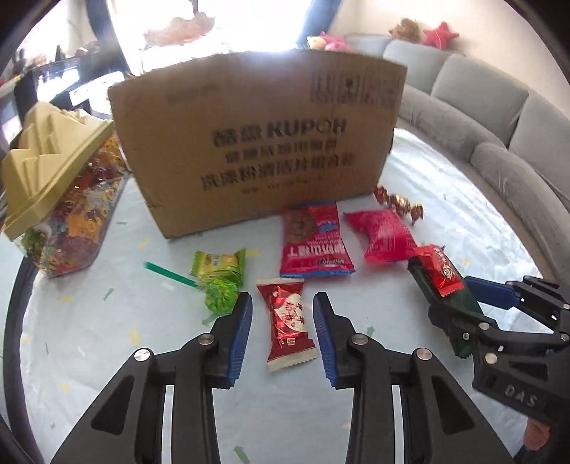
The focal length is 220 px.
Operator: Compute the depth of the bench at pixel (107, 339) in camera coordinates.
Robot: Roughly 12.6 centimeters.
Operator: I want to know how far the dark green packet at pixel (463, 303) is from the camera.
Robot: Roughly 10.1 centimeters.
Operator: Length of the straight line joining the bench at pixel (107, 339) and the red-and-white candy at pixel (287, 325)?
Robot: Roughly 15.2 centimeters.
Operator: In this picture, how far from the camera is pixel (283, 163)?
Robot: Roughly 16.7 centimeters.
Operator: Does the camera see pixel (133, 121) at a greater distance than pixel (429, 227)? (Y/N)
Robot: N.
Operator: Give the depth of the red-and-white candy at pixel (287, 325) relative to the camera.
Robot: Roughly 13.0 centimeters.
